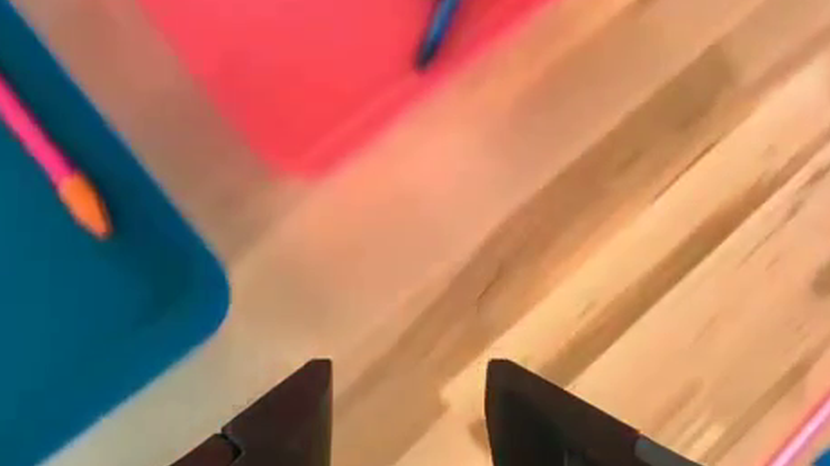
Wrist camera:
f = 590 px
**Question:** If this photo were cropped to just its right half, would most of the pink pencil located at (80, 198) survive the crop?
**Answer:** No

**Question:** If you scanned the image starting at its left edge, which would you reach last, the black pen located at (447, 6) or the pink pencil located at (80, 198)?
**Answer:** The black pen

